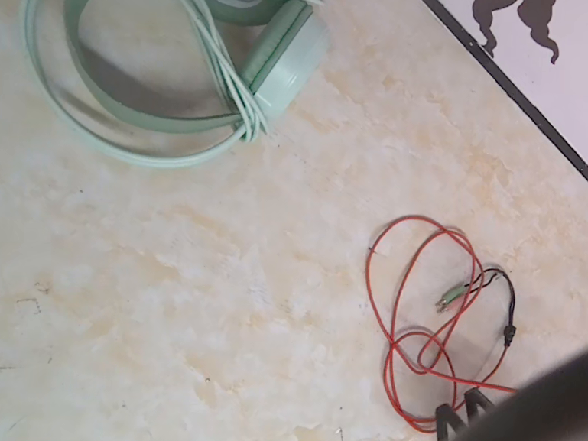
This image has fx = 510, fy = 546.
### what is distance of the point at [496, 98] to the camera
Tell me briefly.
About 66.3 centimeters from the camera.

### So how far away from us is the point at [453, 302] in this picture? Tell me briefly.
About 59.1 centimeters from the camera.

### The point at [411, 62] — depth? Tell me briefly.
I'd say 60.6 centimeters.

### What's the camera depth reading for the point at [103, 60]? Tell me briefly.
The point at [103, 60] sits about 46.7 centimeters away.

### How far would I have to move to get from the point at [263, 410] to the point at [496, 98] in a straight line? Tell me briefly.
I get 47.3 centimeters.

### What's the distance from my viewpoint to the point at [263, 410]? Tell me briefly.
The camera is 48.3 centimeters from the point at [263, 410].

